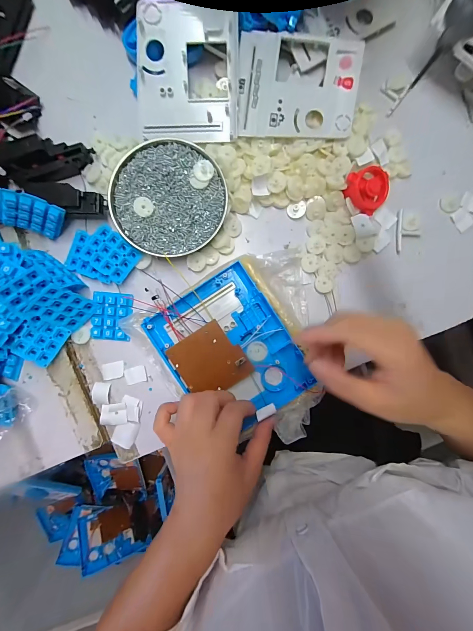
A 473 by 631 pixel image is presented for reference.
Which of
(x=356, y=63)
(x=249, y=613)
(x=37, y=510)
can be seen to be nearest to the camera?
(x=249, y=613)

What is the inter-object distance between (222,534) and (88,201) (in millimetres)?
370

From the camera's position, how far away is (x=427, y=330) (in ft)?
1.16

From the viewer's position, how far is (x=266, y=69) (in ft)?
1.05

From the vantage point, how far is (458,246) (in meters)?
0.35

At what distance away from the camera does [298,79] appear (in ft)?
1.08

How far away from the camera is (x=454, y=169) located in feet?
1.14

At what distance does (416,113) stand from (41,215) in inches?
18.53

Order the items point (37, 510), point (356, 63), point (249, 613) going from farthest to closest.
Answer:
point (37, 510)
point (356, 63)
point (249, 613)

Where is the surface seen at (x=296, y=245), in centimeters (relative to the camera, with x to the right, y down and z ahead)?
(7.5, -8.8, 34.4)

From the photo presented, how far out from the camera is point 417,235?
13.76 inches

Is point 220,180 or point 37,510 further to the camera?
point 37,510

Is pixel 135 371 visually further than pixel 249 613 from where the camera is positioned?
Yes

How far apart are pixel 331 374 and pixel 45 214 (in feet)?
1.13

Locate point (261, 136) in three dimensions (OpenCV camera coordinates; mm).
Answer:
(30, -214, 326)

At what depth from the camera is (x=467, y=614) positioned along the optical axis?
164 mm

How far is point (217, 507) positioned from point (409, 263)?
1.157 feet

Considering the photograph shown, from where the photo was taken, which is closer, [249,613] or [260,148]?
[249,613]

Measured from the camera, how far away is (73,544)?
72.9 centimetres

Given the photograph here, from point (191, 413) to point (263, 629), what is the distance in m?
0.16

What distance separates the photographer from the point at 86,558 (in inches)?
25.79

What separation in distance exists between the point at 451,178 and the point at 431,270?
11.9 centimetres

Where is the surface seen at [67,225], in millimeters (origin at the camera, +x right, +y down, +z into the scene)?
(-211, -112, 341)
